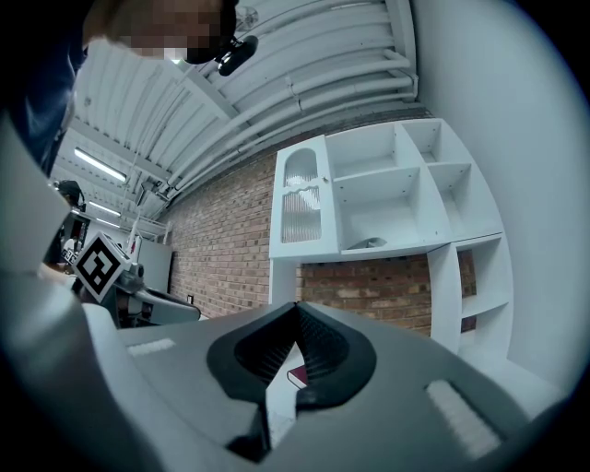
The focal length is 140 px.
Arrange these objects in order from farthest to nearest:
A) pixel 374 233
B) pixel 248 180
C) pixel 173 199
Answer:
pixel 173 199, pixel 248 180, pixel 374 233

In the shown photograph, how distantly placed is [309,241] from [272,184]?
2.740 ft

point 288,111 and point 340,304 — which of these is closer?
point 340,304

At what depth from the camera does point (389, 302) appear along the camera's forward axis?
23.25 inches

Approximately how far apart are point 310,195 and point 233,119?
3.984 ft

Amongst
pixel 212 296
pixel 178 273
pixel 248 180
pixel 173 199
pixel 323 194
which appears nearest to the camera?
pixel 323 194

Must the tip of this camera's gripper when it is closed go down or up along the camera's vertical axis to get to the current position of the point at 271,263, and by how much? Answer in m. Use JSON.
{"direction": "down", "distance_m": 0.086}

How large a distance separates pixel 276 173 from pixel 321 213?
372 millimetres

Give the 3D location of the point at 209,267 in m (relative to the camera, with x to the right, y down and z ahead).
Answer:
(-0.889, 0.367, 1.253)

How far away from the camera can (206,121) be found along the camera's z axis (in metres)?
1.303

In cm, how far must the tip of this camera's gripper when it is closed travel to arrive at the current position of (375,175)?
60.9

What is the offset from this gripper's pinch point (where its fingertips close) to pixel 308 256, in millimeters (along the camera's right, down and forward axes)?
(50, 47, 443)

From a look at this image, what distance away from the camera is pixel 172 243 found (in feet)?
6.297

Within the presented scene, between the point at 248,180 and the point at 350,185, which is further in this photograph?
the point at 248,180

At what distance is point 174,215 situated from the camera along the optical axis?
225.4 cm

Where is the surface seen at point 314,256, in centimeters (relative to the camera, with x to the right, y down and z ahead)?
(6.9, 10.0, 54.7)

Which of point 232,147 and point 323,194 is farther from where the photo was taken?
point 232,147

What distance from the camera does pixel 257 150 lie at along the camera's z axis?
4.917 ft

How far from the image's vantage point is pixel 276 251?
0.586 m

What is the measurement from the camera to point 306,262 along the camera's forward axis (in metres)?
0.746

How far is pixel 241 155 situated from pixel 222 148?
26.3 cm

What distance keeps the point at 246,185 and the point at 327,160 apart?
1016 mm

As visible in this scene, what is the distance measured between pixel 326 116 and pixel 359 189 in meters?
1.022

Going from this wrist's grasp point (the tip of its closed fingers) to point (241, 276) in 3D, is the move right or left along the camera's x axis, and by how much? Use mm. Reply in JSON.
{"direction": "left", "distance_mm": 434}

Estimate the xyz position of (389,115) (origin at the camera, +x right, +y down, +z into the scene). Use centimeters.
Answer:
(81.8, -103.2, 88.6)

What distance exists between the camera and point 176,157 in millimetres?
1744

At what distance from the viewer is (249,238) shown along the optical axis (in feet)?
3.661
